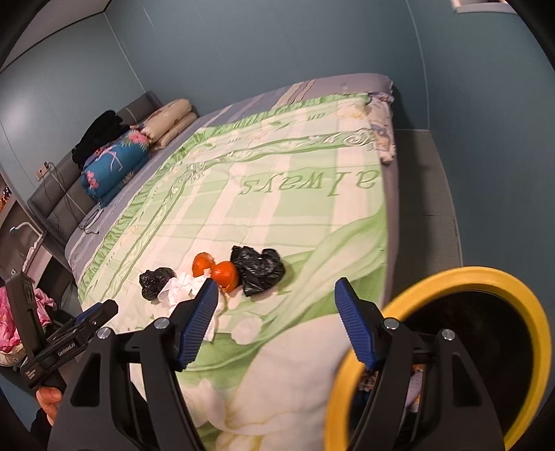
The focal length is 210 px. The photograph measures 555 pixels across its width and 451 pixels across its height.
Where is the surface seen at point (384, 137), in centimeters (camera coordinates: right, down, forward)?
(31.1, -25.4, 52.4)

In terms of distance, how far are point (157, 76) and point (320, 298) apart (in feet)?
8.612

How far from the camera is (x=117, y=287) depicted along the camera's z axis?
1.624ft

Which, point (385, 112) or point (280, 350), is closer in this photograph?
point (280, 350)

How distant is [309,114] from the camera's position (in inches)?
27.88

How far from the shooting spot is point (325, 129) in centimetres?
60.6

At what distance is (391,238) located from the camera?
325 millimetres

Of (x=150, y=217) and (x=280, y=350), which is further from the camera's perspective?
(x=150, y=217)

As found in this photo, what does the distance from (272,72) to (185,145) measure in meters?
0.929

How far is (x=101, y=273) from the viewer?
607 mm

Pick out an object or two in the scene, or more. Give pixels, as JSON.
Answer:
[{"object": "grey headboard", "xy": [62, 194]}]

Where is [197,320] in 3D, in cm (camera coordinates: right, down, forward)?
(-3.6, 4.3, 8.5)

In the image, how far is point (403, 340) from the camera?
0.205 ft

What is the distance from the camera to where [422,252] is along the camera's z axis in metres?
0.709

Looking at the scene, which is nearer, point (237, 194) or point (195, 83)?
point (237, 194)

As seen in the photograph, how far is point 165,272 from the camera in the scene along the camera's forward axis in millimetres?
402

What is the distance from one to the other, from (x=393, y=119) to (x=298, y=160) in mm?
1288

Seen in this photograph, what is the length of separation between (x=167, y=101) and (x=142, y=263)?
7.380ft
